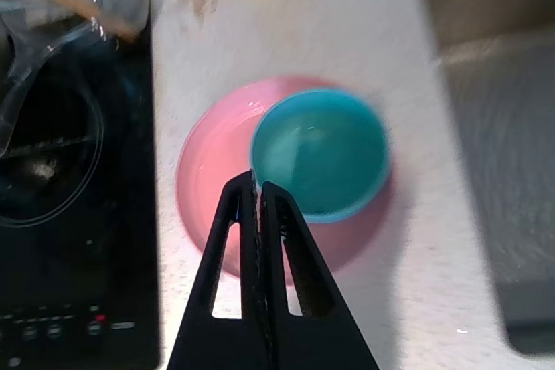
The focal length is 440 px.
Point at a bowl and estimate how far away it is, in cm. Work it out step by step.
Position in the image: (320, 154)
Opposite edges: (268, 111), (376, 192)
Span in pixels = √((376 - 268)² + (192 - 111)²) = 135 px
Physical span ≈ 11.6 cm
Depth = focal length · physical span / span in pixels = 440 · 11.6 / 135 = 37.8 cm
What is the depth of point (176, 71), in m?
0.48
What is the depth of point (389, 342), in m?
0.35
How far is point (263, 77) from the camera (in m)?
0.45
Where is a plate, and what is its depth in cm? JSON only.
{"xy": [210, 182], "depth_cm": 43.1}
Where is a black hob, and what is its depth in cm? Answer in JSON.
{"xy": [35, 241], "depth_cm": 47.4}
